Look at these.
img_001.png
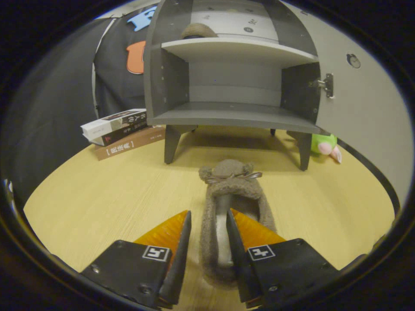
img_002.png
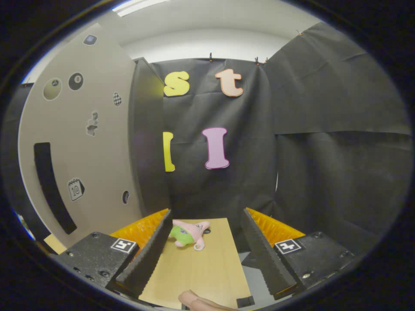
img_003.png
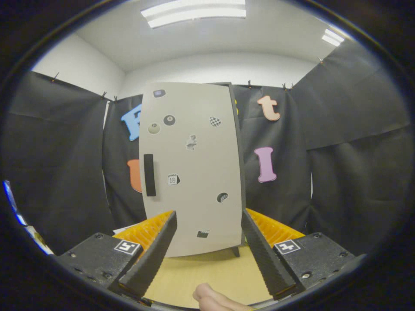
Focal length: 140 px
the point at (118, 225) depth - 97 centimetres
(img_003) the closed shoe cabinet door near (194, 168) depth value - 49 centimetres
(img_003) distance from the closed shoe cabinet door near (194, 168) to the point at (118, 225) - 113 centimetres
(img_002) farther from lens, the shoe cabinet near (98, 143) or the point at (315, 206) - the point at (315, 206)
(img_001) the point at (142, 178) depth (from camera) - 29 centimetres
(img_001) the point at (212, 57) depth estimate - 32 centimetres
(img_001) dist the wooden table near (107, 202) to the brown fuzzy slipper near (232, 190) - 24 centimetres
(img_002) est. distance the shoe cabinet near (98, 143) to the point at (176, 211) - 91 centimetres
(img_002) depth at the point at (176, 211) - 99 centimetres
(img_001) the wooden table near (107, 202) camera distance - 21 centimetres
